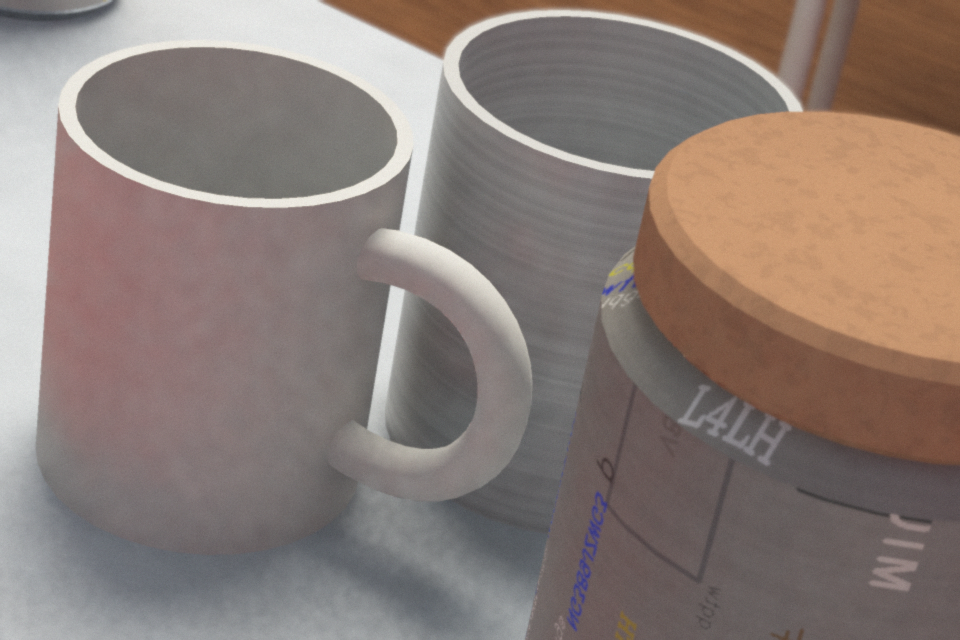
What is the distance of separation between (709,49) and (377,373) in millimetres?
101

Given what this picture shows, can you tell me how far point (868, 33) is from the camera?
301.4cm

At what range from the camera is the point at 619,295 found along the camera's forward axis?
0.30 m

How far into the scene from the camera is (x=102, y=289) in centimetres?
39.6

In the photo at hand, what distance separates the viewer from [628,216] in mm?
404

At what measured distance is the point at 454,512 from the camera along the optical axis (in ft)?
1.46

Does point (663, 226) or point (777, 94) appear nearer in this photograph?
point (663, 226)

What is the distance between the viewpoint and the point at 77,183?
15.42 inches

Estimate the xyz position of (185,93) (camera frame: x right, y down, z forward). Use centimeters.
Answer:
(-5.8, -4.5, 43.4)

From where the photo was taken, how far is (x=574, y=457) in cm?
30.8

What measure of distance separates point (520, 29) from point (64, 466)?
128 mm

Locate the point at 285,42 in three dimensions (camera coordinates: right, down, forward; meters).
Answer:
(-0.055, -0.078, 0.617)

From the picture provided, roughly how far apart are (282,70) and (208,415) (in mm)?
75

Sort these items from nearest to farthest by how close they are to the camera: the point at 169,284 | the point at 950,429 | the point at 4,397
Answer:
the point at 950,429 < the point at 169,284 < the point at 4,397

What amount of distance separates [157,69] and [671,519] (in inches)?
7.22

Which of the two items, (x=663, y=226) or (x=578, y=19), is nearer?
(x=663, y=226)

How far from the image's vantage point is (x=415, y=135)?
58.2 centimetres
